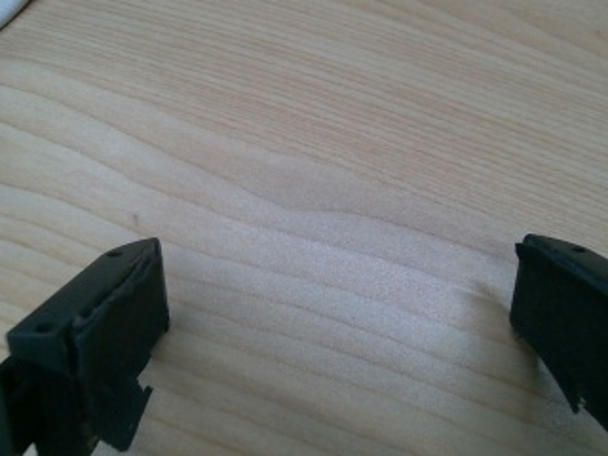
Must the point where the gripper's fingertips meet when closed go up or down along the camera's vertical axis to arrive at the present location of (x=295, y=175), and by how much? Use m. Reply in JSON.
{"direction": "up", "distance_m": 0.022}

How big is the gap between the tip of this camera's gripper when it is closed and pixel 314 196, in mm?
17

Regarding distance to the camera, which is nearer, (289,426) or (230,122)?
(289,426)

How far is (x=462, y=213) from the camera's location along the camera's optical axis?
0.115 meters

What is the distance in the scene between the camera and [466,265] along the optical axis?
0.355ft

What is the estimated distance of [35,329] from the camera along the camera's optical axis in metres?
0.056

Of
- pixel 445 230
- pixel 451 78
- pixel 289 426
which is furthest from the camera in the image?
pixel 451 78

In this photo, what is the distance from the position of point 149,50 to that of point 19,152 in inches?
2.15

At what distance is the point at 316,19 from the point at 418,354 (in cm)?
12.3

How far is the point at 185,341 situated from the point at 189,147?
0.058 m

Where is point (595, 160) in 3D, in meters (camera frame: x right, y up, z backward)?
(0.088, 0.020, -0.124)

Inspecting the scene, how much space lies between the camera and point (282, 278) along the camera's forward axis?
10.6cm

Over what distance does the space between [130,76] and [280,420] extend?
0.117m

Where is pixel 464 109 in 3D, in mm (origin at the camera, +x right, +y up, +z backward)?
(52, 38, -133)

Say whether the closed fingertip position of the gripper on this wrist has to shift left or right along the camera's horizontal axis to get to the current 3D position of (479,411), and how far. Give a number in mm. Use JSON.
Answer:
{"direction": "right", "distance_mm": 30}

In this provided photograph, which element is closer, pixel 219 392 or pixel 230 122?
pixel 219 392

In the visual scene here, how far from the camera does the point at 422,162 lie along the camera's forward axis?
0.404 feet

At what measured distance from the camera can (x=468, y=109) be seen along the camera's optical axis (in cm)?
13.3

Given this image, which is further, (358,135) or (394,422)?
(358,135)

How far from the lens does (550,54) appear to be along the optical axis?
145 mm

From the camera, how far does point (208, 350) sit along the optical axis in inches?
3.83

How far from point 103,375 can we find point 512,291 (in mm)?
94

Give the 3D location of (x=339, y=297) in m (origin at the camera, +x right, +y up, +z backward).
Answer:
(0.009, -0.017, -0.104)

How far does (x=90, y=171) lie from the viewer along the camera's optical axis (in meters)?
0.120

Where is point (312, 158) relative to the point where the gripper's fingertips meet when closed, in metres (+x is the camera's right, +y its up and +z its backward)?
(-0.007, 0.027, -0.011)

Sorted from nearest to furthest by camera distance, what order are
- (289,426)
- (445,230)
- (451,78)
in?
(289,426), (445,230), (451,78)

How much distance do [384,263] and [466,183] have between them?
0.119 ft
